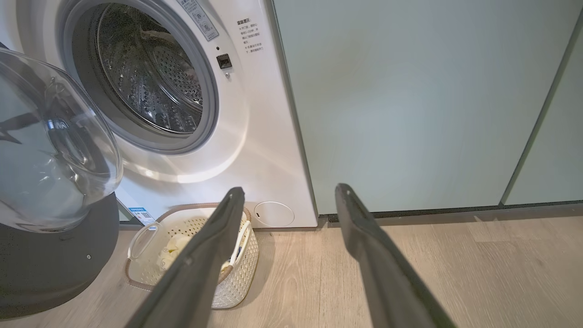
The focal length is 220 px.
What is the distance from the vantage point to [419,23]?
311 millimetres

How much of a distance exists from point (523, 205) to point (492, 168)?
6.54 inches

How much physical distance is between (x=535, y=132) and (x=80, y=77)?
89.3 cm

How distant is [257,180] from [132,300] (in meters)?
0.51

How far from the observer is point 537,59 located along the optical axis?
1.032 ft

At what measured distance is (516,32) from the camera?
29.9cm

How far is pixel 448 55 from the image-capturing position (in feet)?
1.08

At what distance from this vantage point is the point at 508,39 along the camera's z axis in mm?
306

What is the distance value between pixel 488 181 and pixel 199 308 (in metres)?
0.59

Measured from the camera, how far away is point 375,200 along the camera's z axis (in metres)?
0.54

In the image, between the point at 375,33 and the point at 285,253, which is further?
the point at 285,253

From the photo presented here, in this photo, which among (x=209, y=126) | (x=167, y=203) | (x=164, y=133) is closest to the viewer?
(x=209, y=126)

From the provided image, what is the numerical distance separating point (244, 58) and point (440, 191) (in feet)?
1.60

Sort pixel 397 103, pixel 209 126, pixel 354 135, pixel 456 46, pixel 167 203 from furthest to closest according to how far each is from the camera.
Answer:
pixel 167 203 > pixel 209 126 > pixel 354 135 > pixel 397 103 > pixel 456 46

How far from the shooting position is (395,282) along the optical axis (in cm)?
6.3

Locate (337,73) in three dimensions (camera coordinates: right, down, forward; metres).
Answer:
(0.076, -0.147, 0.366)

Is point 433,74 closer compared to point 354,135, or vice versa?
point 433,74

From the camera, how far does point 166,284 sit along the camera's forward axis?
64mm

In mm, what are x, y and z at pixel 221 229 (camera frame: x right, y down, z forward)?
(-26, 25, 84)

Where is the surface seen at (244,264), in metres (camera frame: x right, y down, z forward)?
(-0.107, 0.236, 0.515)

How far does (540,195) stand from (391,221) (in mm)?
326

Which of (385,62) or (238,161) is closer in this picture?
(385,62)

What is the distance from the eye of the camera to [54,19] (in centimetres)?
37.0
